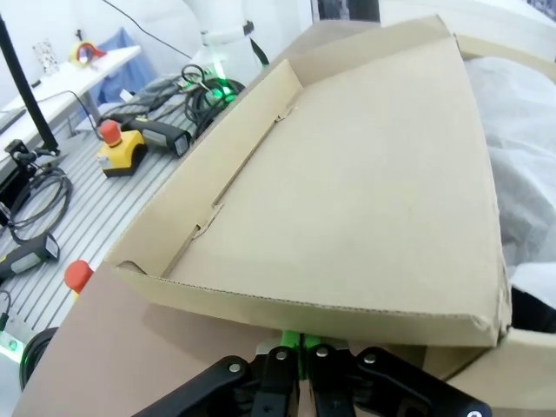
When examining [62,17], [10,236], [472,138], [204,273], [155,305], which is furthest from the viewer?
[62,17]

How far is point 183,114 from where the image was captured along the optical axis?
0.655 m

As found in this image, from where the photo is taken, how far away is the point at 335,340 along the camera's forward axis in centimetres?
10.9

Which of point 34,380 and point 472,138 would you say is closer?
point 472,138

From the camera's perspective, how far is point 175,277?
208 millimetres

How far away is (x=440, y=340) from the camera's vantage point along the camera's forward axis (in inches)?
3.35

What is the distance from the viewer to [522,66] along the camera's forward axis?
232mm

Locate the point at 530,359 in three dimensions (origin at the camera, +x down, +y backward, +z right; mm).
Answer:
(55, -83, 97)

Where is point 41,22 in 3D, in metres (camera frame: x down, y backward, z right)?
(-1.461, -1.532, -1.776)

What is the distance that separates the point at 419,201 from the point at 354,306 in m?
0.058

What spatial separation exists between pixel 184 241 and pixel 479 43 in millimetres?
365

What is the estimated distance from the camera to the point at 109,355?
0.218m

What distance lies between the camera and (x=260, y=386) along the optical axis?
8.9 cm

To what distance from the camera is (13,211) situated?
558 mm

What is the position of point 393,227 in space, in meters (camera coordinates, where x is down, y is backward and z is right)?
(0.005, -0.135, 0.053)

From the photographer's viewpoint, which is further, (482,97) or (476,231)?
(482,97)

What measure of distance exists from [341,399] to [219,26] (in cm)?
71.5

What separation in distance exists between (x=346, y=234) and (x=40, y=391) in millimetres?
295

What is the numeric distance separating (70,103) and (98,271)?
2.306ft

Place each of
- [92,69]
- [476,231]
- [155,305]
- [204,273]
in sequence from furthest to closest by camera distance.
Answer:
[92,69] → [155,305] → [204,273] → [476,231]

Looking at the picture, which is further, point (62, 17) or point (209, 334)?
point (62, 17)

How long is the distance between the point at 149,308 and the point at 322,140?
0.649 feet

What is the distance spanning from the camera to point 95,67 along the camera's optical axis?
84.8cm
